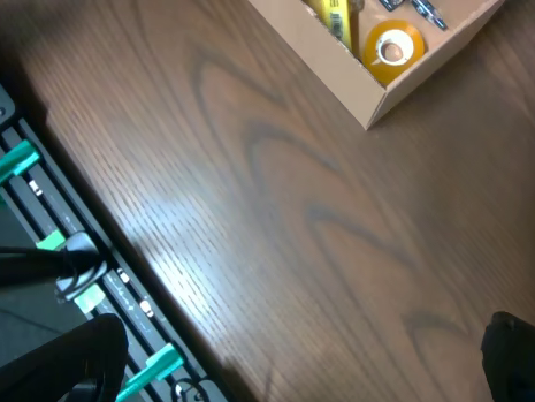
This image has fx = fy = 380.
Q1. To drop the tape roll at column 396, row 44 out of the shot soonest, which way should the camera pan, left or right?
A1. Left.

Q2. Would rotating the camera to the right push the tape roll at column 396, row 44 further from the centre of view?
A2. No.

